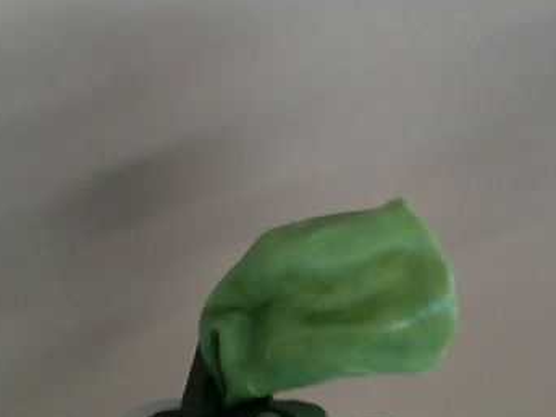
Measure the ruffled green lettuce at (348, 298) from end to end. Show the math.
Actual size ≈ 5.4 cm
Edge pixels: (199, 333), (451, 275)
Size in the image = sqrt((451 - 199)^2 + (333 - 275)^2) = 259 px
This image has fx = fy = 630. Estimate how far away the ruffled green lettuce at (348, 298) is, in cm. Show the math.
Distance = focal length * actual size / size in the image = 630 * 5.4 / 259 = 13.1 cm
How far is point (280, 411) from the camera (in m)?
0.121
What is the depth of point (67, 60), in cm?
27.3
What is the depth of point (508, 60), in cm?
30.9
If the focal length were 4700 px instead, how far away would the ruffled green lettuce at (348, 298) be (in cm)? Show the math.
Distance = focal length * actual size / size in the image = 4700 * 5.4 / 259 = 98.0 cm
